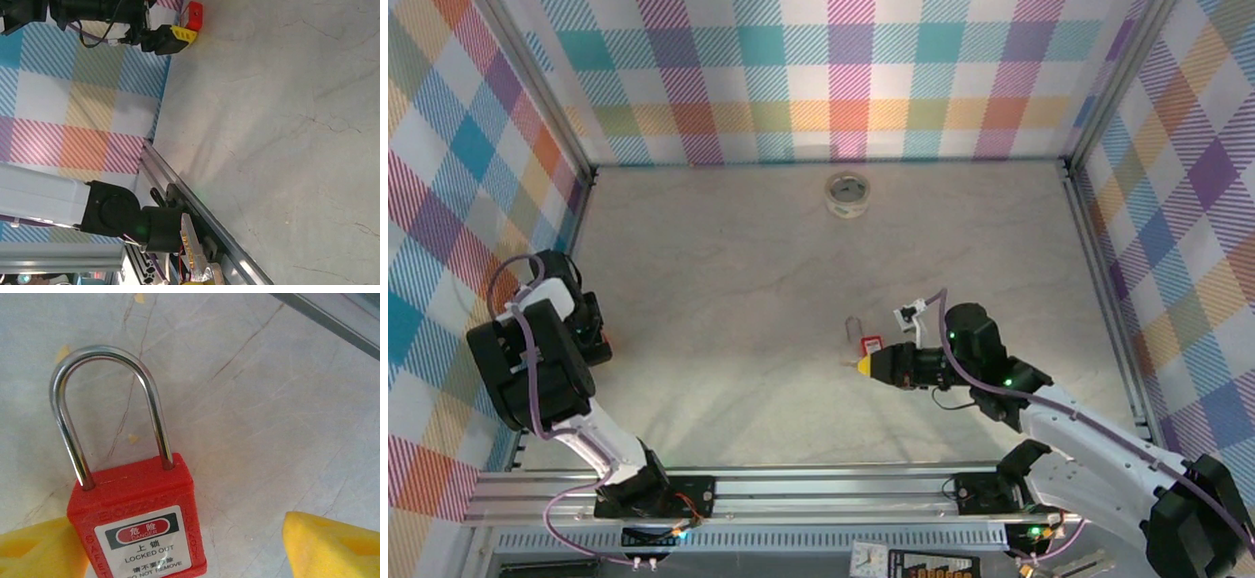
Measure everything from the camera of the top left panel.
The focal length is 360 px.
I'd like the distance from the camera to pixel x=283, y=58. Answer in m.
0.350 m
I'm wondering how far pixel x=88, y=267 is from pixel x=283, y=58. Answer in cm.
63.4 cm
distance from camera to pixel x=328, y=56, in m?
0.293 m
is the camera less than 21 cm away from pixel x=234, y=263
no
